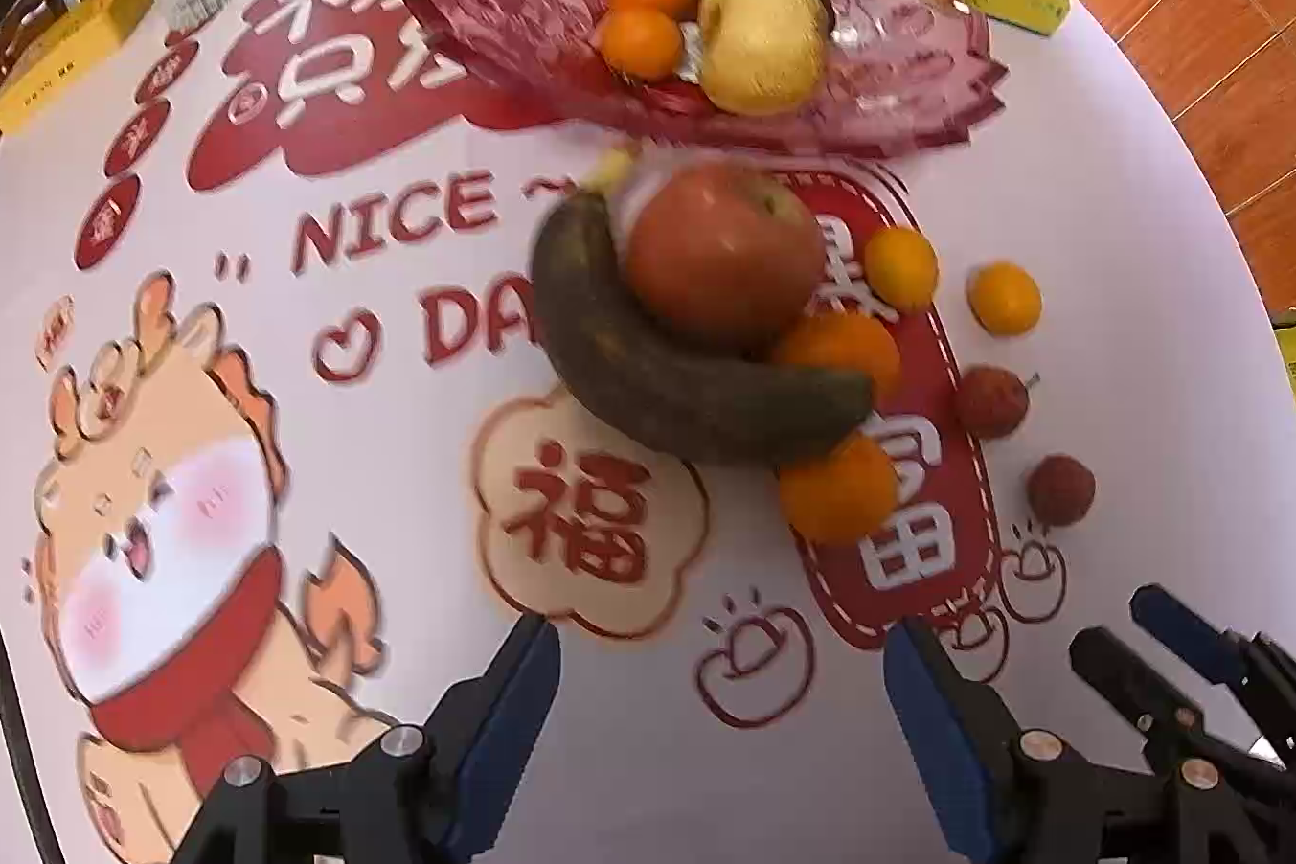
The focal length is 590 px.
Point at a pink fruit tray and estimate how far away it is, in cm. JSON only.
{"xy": [918, 79], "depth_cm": 22.6}
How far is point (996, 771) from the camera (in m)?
0.069
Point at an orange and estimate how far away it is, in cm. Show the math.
Location: (838, 498)
Endpoints: (788, 520), (894, 468)
Span in the image = √((894 − 788)² + (520 − 468)²) = 118 px
True span ≈ 4.0 cm
Depth = focal length × true span ÷ span in the image = 590 × 4.0 ÷ 118 = 20.0 cm
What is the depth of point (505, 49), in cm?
19.6
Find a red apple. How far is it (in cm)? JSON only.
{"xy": [726, 252], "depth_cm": 17.0}
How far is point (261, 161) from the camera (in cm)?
19.2
